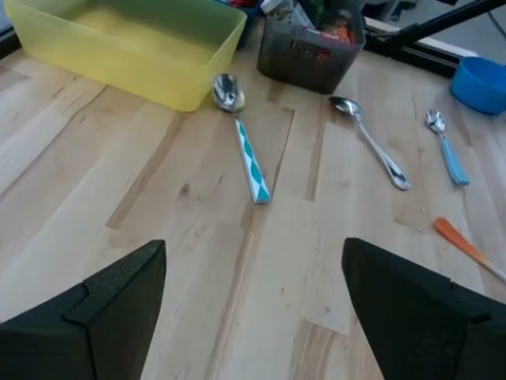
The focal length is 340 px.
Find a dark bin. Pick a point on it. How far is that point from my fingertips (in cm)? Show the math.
Where the fingertips would meet: at (257, 253), depth: about 11.0 cm
Dark bin: at (305, 59), depth: about 47.0 cm
Ahead = object depth - fingertip depth = 47.0 - 11.0 = 36.0 cm
Right of the fingertips: about 10.0 cm
Down from the fingertips: about -20.3 cm
Total distance = sqrt(ahead^2 + right^2 + down^2) = sqrt(36.0^2 + 10.0^2 + (-20.3)^2) = 42.5 cm
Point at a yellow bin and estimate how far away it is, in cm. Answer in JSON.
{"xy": [170, 41], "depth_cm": 51.4}
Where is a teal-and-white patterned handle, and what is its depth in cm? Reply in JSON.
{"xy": [256, 179], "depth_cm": 34.8}
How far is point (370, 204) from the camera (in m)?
0.371
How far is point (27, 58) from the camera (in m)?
0.419
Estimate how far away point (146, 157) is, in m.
0.351
